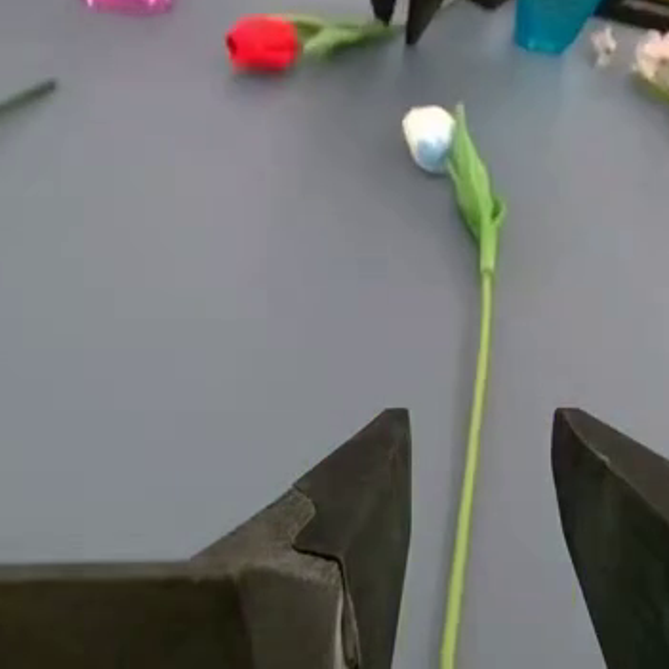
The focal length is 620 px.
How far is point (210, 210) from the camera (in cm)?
31.0
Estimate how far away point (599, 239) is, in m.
0.36
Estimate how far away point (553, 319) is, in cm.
30.8
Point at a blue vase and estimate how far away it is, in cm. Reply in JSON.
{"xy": [540, 31], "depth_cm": 51.4}
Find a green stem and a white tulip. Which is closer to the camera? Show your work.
Green stem: pixel (485, 277), depth ≈ 30.6 cm
White tulip: pixel (425, 122), depth ≈ 35.8 cm
Comparison: 30.6 < 35.8
Closer: green stem
